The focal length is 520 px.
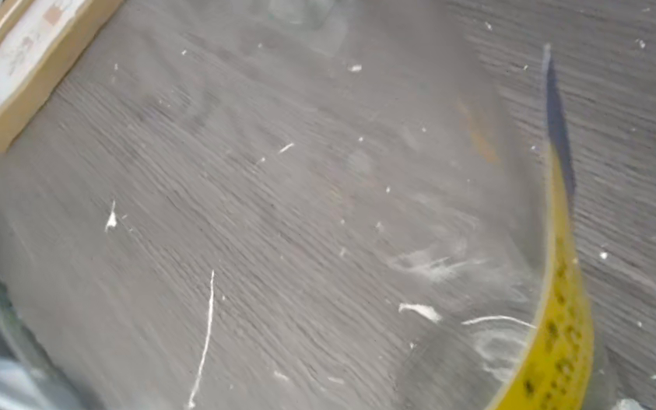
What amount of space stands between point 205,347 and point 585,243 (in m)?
0.163

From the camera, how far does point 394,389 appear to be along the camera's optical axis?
0.196 metres

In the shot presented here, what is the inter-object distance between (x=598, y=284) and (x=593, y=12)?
4.32 inches

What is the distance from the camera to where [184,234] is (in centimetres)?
27.3

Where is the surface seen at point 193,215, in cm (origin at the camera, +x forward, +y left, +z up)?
(27.5, 7.3, -0.6)

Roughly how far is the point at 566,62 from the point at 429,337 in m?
0.118

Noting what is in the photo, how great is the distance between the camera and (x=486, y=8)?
0.843 ft

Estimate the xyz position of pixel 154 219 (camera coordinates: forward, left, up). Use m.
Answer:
(0.288, 0.099, -0.009)

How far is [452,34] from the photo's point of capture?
0.848 feet

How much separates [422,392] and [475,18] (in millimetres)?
161

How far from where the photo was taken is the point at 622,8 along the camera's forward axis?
8.98 inches

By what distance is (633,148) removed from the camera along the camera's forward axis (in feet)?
0.660

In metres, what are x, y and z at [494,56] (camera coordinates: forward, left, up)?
(0.243, -0.071, 0.059)

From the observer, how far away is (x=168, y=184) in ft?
0.968

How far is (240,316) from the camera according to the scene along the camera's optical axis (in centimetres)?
23.7

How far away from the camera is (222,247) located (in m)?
0.257

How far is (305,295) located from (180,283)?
0.243 feet
